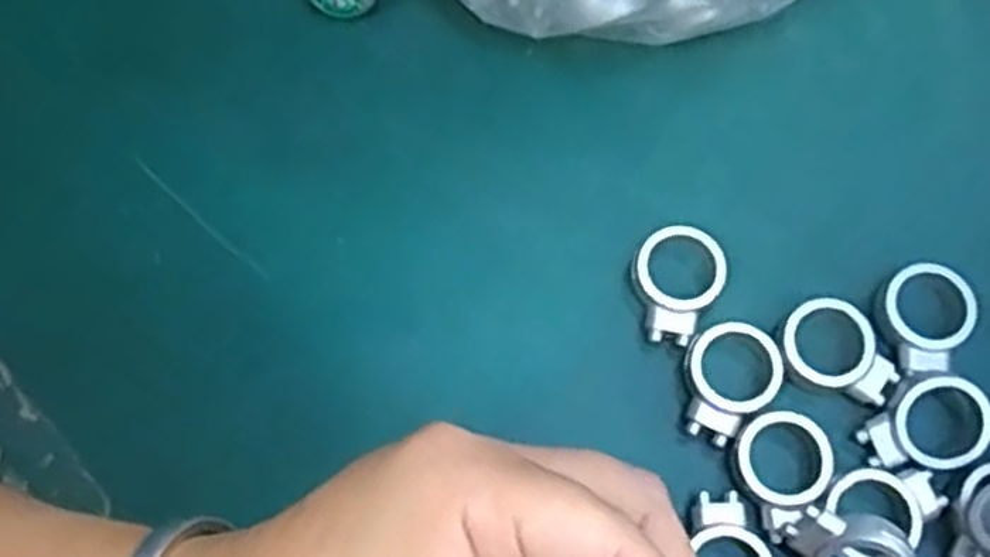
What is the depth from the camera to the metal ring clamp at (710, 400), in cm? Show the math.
Opposite edges: (723, 322), (723, 447)
Real size across the view ~ 3.5 cm
Size in pixels = 447 - 322 = 125 px
Focal length ~ 960 px
Depth = focal length * real size / size in pixels = 960 * 3.5 / 125 = 26.9 cm
